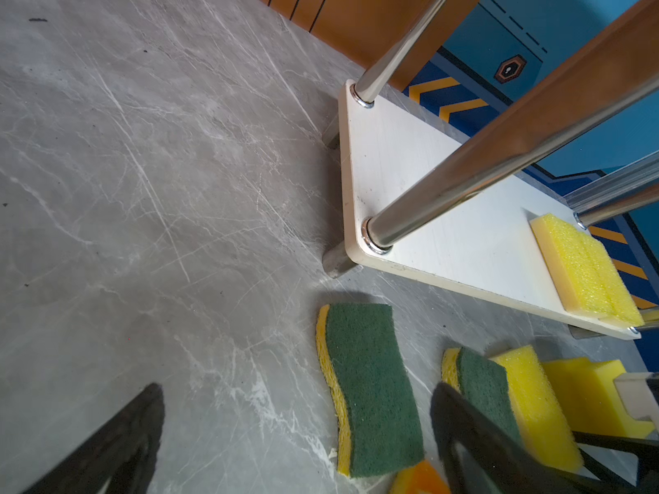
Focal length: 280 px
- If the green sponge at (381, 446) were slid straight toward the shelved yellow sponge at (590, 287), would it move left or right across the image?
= right
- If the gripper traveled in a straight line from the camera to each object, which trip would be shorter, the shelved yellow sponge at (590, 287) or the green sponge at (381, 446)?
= the green sponge
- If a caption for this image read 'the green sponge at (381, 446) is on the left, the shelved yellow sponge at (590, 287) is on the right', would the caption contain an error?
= no
